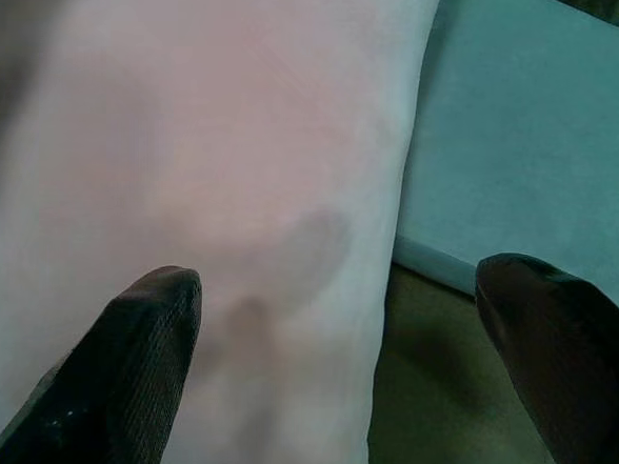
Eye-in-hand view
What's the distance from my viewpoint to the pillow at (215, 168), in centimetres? 16.5
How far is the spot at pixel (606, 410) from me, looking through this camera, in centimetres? 6.5
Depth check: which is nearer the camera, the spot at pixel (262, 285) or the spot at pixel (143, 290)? spot at pixel (143, 290)
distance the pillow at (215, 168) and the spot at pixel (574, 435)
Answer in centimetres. 13.7
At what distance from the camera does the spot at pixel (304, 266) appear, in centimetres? 18.1
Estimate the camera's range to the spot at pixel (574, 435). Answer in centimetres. 7.2
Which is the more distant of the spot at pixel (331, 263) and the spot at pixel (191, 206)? spot at pixel (331, 263)
